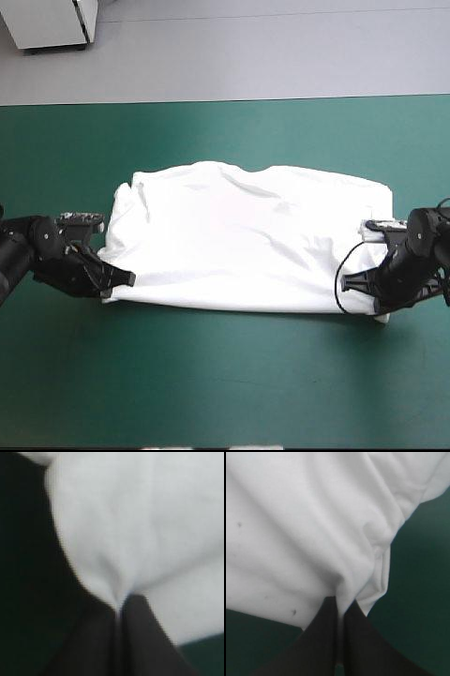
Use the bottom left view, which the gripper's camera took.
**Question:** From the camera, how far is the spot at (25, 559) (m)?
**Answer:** 0.158 m

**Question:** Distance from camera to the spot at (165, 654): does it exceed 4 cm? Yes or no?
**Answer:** Yes

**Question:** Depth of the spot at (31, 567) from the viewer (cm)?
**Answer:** 15.9 cm

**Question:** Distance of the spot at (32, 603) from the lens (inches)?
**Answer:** 6.4 in

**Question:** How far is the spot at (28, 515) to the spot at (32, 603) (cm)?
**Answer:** 3.2 cm

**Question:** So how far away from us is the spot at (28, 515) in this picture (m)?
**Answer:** 0.153 m

